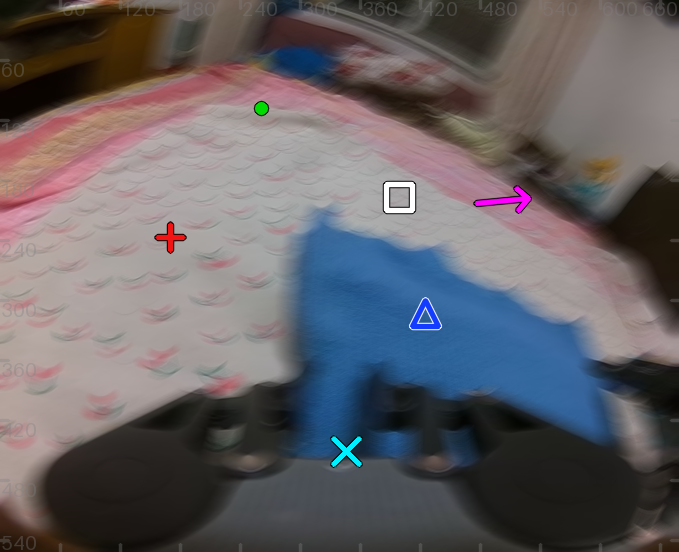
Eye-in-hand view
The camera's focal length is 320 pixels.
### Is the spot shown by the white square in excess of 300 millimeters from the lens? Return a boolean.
true

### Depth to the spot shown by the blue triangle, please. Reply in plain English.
205 millimeters or so.

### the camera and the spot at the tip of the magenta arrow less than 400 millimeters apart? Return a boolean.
false

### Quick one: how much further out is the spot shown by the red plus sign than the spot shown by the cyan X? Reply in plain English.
The spot shown by the red plus sign is farther by 68 millimeters.

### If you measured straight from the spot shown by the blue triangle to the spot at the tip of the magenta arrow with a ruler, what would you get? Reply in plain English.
Straight line: 965 millimeters.

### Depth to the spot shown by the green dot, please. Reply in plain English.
Depth: 431 millimeters.

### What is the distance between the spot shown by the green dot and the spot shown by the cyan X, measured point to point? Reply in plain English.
They're about 491 millimeters apart.

